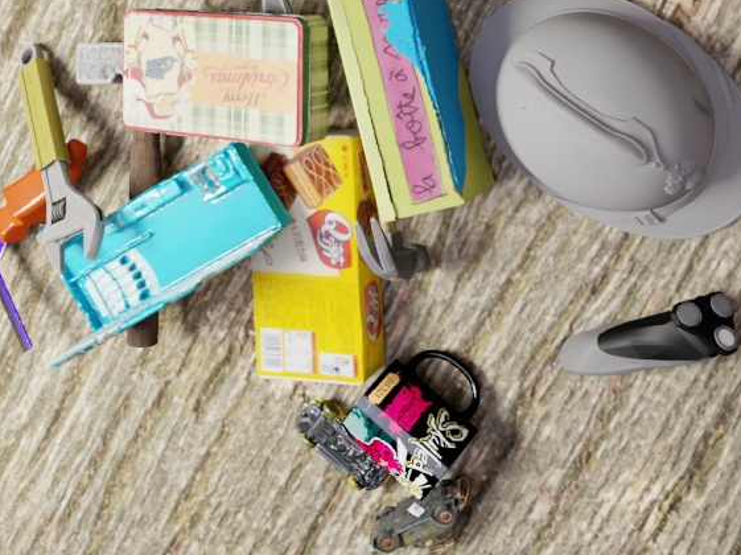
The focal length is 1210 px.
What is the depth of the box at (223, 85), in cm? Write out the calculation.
Edge pixels: (119, 72), (328, 80)
Actual span parallel to the image plane ≈ 18.6 cm
Span in pixels = √((328 − 119)² + (80 − 72)²) = 209 px
Depth = focal length × actual span / span in pixels = 1210 × 18.6 / 209 = 107.7 cm
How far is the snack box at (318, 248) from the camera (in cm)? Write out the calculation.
Edge pixels: (332, 134), (344, 384)
Actual span parallel to the image plane ≈ 23.3 cm
Span in pixels = √((344 − 332)² + (384 − 134)²) = 250 px
Depth = focal length × actual span / span in pixels = 1210 × 23.3 / 250 = 112.8 cm
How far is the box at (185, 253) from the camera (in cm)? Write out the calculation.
Edge pixels: (54, 359), (290, 218)
Actual span parallel to the image plane ≈ 24.4 cm
Span in pixels = √((290 − 54)² + (359 − 218)²) = 275 px
Depth = focal length × actual span / span in pixels = 1210 × 24.4 / 275 = 107.4 cm
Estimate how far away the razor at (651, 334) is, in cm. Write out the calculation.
Edge pixels: (560, 361), (734, 320)
Actual span parallel to the image plane ≈ 15.3 cm
Span in pixels = √((734 − 560)² + (361 − 320)²) = 179 px
Depth = focal length × actual span / span in pixels = 1210 × 15.3 / 179 = 103.4 cm
